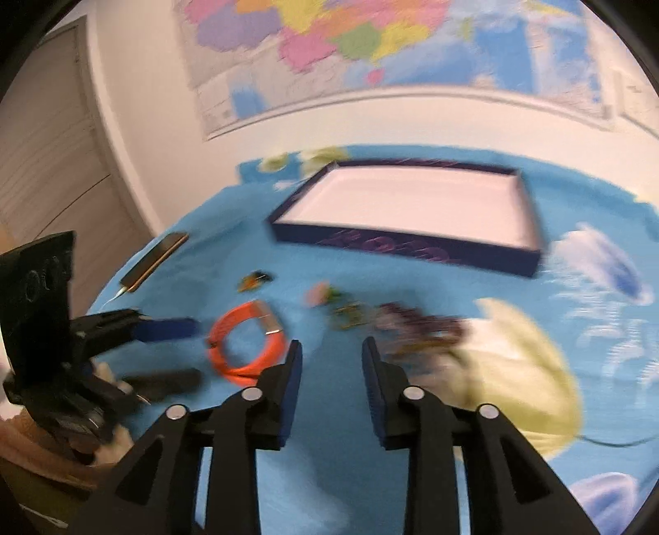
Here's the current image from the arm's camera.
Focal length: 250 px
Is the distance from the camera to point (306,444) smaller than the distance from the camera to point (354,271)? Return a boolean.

true

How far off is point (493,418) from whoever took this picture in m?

around 0.060 m

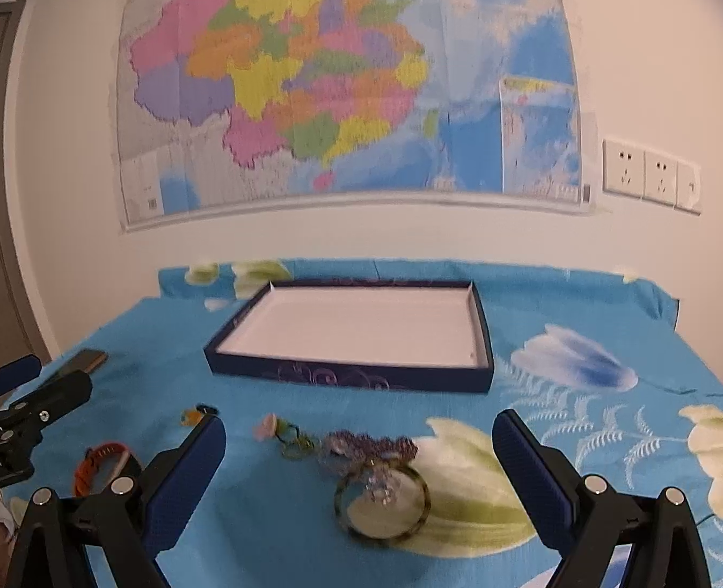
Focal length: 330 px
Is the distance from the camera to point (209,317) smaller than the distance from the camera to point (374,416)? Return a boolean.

false

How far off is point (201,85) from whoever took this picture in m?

around 0.474 m

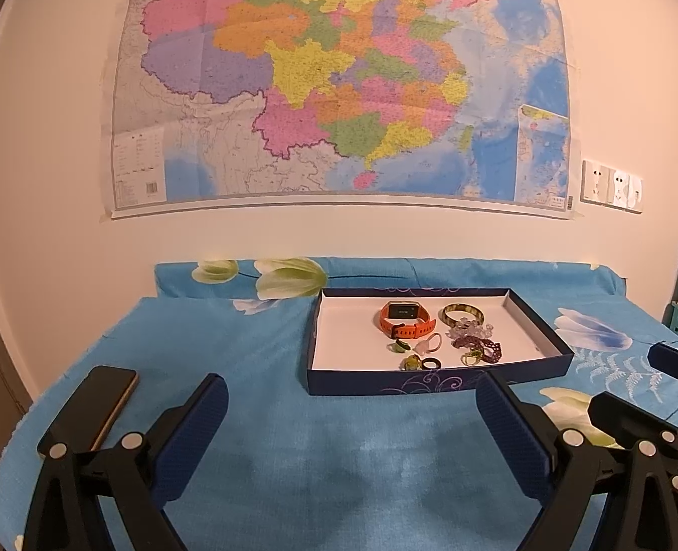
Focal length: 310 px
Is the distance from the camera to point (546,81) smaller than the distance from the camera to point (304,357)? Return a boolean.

false

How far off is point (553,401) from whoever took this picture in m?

around 0.243 m

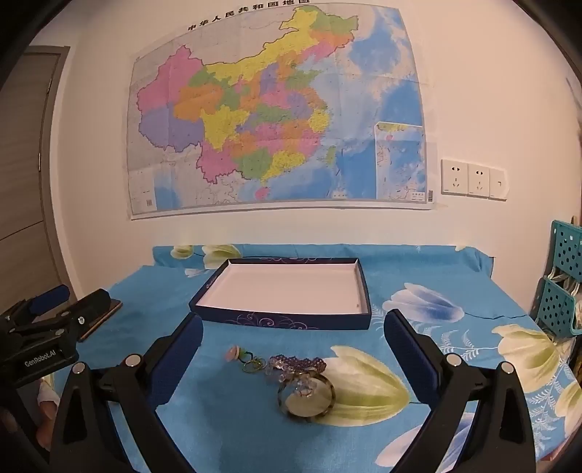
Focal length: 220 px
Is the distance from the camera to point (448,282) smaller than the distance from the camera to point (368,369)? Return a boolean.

false

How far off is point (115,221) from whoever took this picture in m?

around 0.660 m

